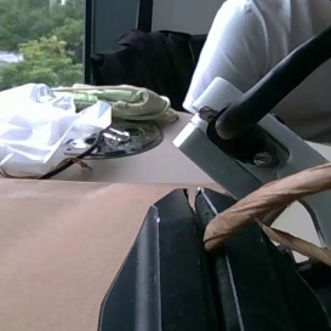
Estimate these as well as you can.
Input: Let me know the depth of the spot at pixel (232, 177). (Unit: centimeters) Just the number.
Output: 12.6
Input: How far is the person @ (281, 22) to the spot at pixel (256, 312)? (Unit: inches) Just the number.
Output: 35.3
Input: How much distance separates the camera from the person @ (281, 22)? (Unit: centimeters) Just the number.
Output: 88.8
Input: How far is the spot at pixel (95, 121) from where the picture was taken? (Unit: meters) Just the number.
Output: 0.629
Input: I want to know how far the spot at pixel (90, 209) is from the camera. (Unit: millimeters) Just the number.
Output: 419
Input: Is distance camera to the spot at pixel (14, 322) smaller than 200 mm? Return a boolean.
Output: false
